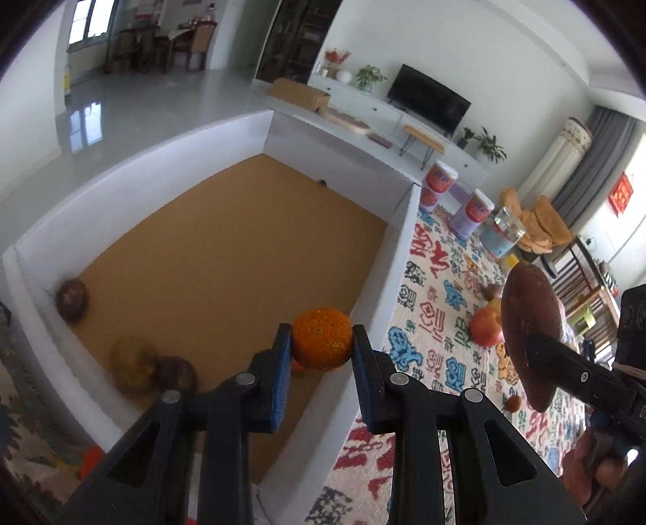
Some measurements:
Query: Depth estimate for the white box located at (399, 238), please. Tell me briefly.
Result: Close to 264 mm.
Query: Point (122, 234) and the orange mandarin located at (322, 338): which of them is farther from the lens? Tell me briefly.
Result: That would be point (122, 234).
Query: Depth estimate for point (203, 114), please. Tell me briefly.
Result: It's 1654 mm away.
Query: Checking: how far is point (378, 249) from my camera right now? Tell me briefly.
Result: Estimated at 388 mm.
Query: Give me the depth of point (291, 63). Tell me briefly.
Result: Close to 2294 mm.
